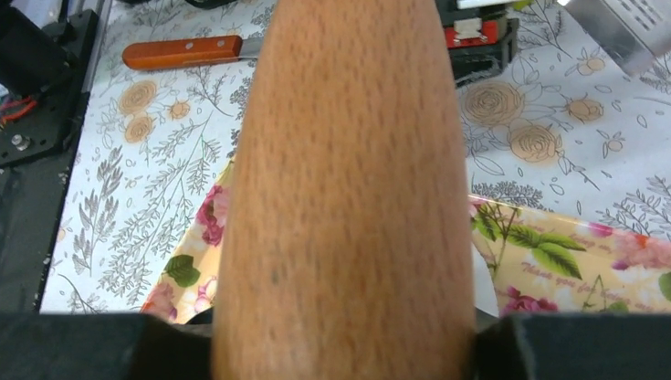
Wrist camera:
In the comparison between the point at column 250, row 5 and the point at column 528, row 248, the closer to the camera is the point at column 528, row 248.
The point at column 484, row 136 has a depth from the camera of 0.25 m.
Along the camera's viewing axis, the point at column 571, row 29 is 0.27 m out.
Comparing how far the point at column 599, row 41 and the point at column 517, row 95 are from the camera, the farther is the point at column 517, row 95.
